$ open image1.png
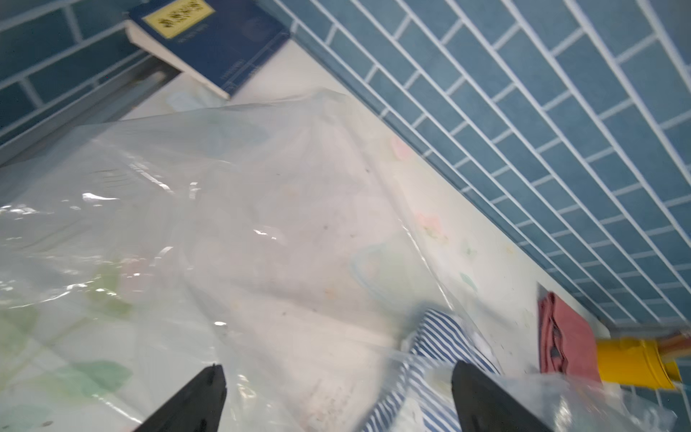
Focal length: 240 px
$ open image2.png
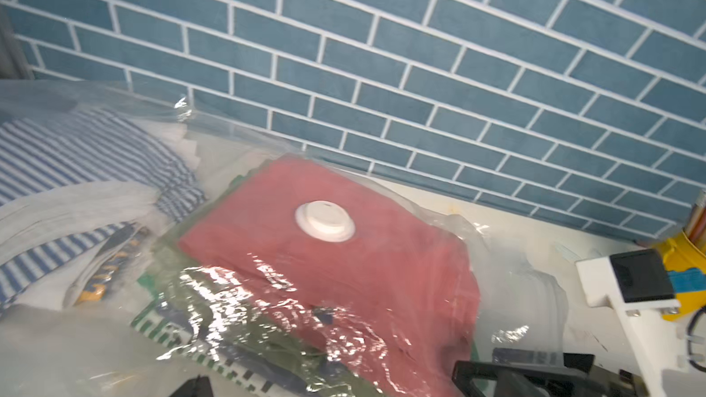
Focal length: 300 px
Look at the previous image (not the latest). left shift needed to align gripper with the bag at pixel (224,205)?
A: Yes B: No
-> A: Yes
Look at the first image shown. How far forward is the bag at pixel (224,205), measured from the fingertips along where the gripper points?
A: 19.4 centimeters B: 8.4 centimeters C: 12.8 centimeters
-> A: 19.4 centimeters
